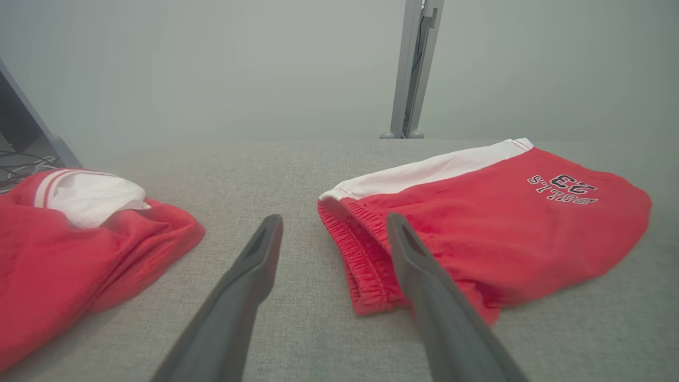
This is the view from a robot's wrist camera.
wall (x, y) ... [211, 63]
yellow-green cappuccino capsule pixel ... No yellow-green cappuccino capsule visible.
